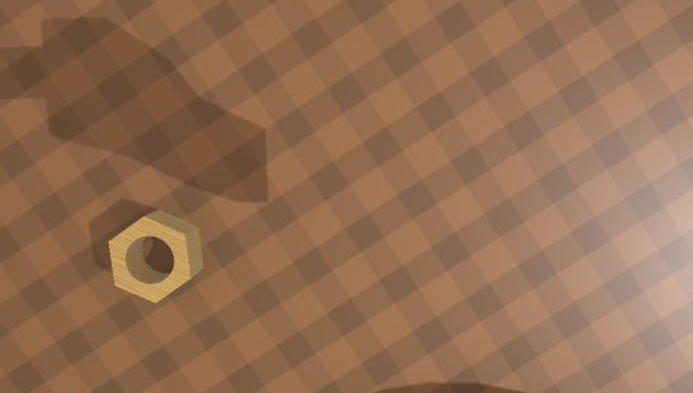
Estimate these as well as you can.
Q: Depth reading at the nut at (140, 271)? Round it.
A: 25 cm
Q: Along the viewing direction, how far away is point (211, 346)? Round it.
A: 26 cm
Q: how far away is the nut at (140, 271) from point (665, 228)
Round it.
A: 18 cm
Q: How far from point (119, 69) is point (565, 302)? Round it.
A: 17 cm
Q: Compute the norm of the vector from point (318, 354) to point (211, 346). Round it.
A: 4 cm
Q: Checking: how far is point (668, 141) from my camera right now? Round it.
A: 23 cm
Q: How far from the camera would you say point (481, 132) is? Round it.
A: 23 cm
